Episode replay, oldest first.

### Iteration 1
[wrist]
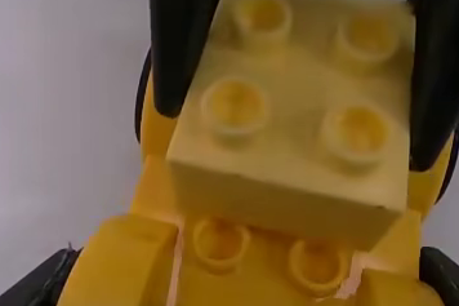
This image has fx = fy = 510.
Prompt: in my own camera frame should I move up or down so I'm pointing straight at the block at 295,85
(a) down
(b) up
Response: b

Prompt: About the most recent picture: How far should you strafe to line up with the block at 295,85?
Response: 0.4 inches right


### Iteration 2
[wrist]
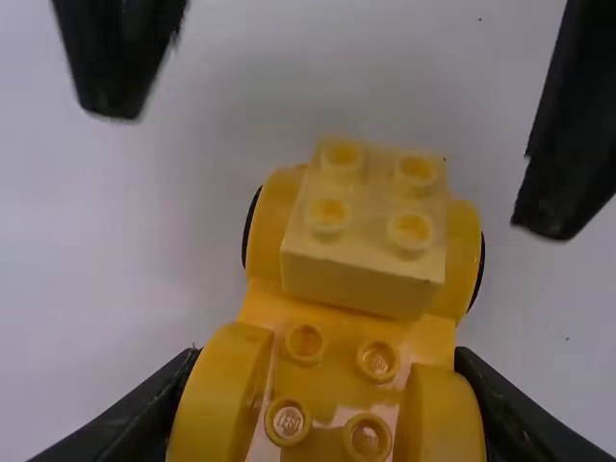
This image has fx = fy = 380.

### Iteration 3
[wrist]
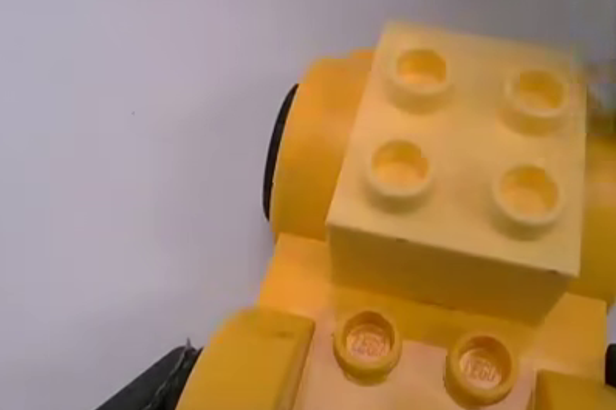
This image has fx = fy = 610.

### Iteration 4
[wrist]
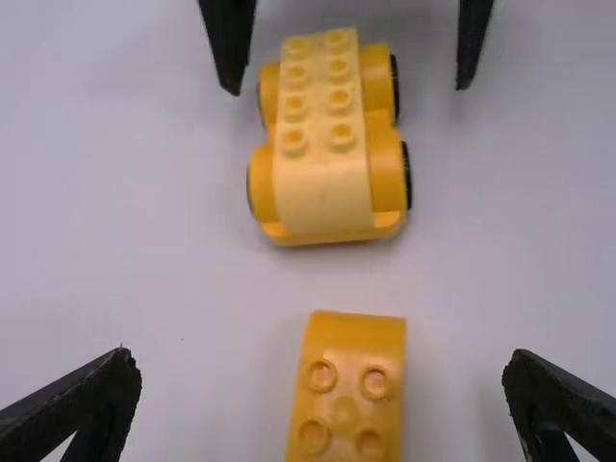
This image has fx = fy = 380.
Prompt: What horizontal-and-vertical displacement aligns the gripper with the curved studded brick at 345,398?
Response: 0.3 inches right; 0.6 inches down

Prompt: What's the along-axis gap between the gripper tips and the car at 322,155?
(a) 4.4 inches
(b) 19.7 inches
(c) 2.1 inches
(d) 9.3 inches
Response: c

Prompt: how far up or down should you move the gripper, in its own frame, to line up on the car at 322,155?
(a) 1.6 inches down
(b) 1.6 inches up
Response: b


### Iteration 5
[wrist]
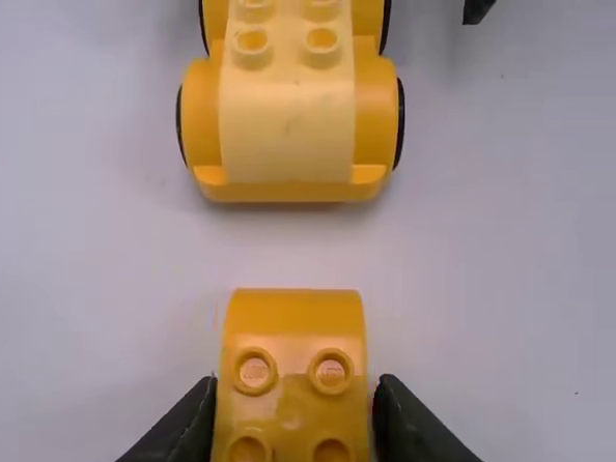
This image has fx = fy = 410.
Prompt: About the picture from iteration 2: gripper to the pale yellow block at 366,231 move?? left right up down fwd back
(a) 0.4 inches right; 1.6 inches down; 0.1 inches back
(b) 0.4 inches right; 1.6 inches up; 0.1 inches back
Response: b

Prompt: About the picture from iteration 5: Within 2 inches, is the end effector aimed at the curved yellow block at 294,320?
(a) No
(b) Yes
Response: b

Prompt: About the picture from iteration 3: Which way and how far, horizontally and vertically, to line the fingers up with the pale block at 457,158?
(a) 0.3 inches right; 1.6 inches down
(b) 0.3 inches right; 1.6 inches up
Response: b

